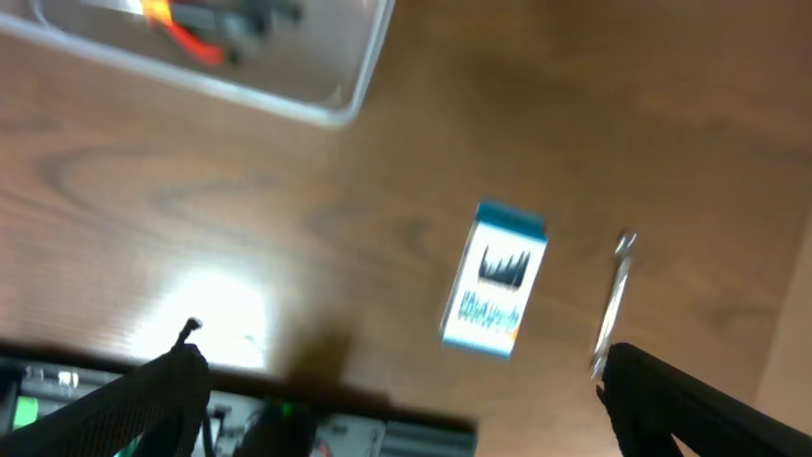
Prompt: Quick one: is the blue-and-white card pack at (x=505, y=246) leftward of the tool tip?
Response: Nope.

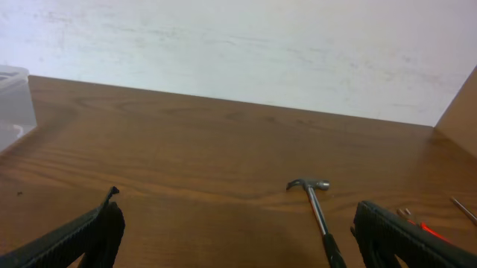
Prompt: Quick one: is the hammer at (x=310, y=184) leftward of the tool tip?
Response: Nope.

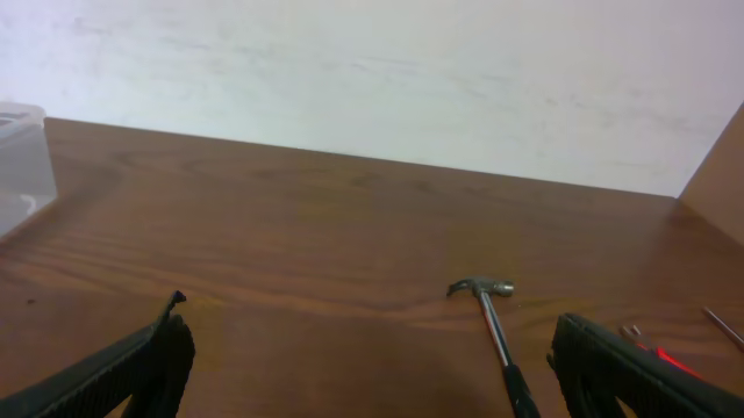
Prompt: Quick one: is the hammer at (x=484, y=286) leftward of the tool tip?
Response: Nope.

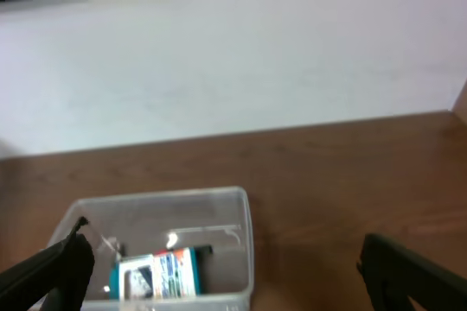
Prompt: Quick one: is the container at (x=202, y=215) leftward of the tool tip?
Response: Yep.

